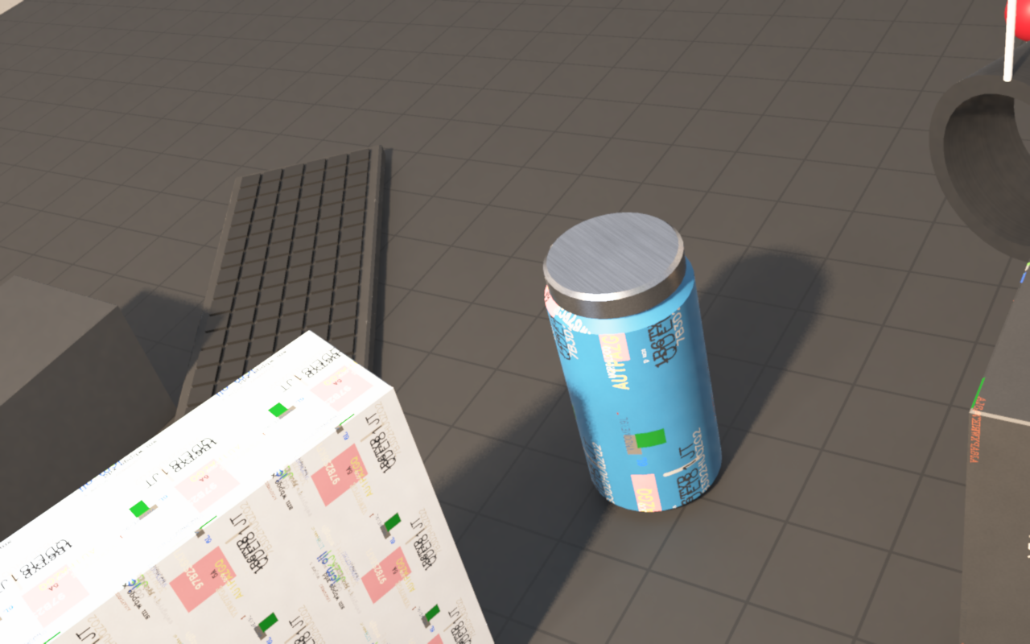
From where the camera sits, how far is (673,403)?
1.820ft

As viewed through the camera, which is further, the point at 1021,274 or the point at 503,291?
the point at 503,291

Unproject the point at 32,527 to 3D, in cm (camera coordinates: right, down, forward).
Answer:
(-17.5, 7.4, 41.1)

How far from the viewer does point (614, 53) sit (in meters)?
1.018

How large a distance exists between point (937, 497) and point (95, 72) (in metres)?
1.024

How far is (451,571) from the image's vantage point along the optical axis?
1.611 ft

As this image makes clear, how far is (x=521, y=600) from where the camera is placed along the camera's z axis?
1.910ft

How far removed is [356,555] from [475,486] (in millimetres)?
206

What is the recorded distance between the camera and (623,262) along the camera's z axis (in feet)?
1.734

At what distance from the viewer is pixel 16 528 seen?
2.212ft

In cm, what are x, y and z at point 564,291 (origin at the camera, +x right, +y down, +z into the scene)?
(2.3, -1.4, 52.4)

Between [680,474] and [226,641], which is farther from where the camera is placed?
[680,474]

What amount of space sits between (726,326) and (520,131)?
1.039 feet

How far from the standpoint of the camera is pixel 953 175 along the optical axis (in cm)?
54.7

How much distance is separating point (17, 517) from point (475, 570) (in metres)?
0.283

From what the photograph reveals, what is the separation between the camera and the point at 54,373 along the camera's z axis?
2.214ft

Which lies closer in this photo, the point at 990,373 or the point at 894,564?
the point at 990,373
